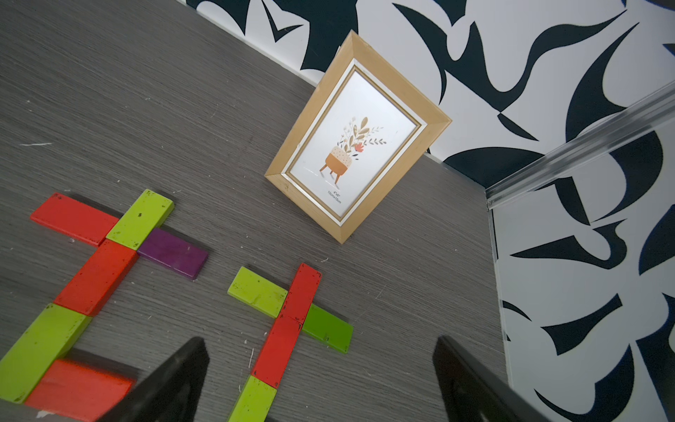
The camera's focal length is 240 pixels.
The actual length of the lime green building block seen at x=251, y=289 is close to 59 millimetres.
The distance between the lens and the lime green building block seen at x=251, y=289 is 258 millimetres.
